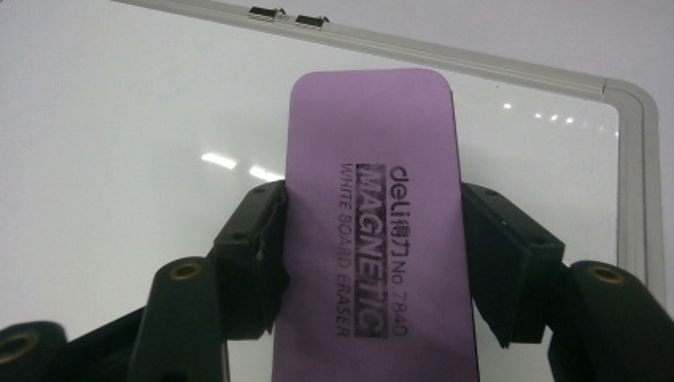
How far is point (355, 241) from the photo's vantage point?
0.08 m

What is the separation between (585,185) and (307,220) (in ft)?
0.51

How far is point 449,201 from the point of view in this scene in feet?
0.28

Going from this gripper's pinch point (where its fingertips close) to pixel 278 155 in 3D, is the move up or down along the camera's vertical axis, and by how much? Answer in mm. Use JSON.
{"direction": "up", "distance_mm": 26}

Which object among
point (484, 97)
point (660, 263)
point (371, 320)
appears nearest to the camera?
point (371, 320)

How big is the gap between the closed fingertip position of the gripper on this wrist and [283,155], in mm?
86

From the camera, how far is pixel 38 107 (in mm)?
210

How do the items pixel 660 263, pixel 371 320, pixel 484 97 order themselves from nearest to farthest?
pixel 371 320 < pixel 660 263 < pixel 484 97

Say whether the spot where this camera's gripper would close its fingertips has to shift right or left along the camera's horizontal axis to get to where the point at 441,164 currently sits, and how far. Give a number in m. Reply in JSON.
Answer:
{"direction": "right", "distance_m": 0.018}

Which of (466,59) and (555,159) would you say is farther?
(466,59)

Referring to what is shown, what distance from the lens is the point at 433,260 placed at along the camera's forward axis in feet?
0.27

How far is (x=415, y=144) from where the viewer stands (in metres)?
0.09

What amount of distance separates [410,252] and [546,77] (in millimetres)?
174

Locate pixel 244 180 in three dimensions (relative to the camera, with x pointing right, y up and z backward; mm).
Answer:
(-48, 5, -180)

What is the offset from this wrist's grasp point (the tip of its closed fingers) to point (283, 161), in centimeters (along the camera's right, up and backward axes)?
(-3.7, 2.2, -7.1)

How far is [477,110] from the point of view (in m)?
0.19

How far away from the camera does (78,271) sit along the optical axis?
16.5cm

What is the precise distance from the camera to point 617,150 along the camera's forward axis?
0.18 m

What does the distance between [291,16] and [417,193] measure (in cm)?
18.9

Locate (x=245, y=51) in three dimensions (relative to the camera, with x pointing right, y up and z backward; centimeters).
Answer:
(-5.8, 8.8, -21.8)

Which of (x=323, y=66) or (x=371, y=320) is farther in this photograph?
(x=323, y=66)

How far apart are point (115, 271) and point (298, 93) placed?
5.29 inches

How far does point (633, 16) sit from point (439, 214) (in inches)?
9.89

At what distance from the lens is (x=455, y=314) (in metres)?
0.08

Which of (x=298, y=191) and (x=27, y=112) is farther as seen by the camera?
(x=27, y=112)

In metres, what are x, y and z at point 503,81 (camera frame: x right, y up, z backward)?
(0.096, 0.062, -0.198)
